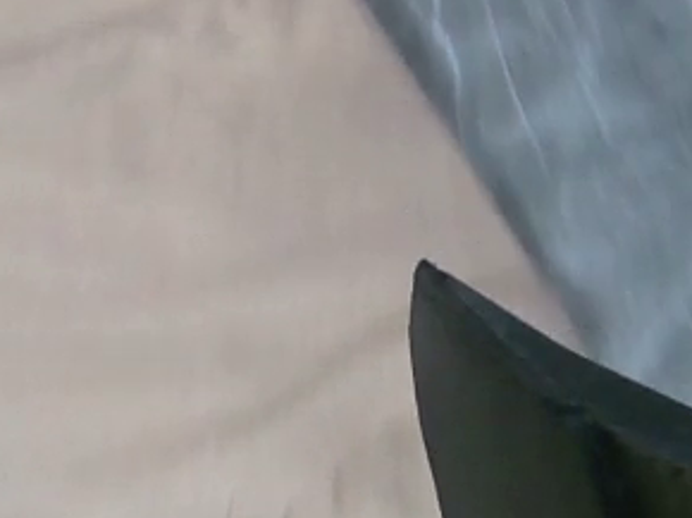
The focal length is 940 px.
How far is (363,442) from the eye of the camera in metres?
0.285

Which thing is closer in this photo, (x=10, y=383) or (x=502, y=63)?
(x=502, y=63)

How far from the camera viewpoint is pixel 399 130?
25.5 centimetres

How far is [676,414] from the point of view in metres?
0.095

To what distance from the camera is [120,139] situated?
0.252 meters

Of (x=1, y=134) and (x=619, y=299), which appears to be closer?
(x=1, y=134)

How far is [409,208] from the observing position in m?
0.263

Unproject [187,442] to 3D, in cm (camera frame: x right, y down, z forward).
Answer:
(-4.8, 5.5, 28.3)

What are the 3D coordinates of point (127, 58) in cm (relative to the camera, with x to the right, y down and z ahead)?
(-5.9, -5.4, 24.5)

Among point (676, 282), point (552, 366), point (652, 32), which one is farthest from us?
point (676, 282)

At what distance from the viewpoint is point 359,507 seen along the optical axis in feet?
0.958

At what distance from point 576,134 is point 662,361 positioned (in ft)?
0.230

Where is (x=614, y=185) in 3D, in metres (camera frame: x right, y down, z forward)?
(0.071, -0.020, 0.263)

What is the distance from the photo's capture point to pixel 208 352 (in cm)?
27.4

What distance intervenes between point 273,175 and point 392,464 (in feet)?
0.308

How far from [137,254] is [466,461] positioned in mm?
162

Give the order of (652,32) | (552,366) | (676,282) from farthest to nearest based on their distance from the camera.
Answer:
1. (676,282)
2. (652,32)
3. (552,366)

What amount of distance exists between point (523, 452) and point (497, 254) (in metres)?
0.169

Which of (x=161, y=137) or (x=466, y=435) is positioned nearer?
(x=466, y=435)

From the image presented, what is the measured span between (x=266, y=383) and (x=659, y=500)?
21.1 centimetres

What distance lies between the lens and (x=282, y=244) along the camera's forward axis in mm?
264

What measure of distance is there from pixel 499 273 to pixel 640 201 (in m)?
0.041

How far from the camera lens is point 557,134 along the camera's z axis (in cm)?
25.7
